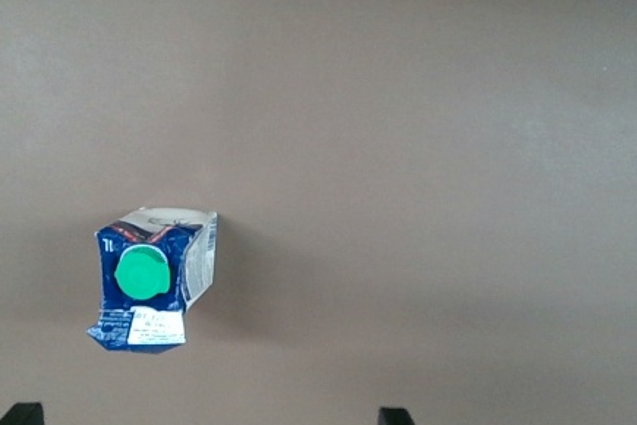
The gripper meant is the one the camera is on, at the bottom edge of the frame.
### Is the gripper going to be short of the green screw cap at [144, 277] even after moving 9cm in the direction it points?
Yes.

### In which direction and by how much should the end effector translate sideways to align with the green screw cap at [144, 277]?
Left: 2.1in.

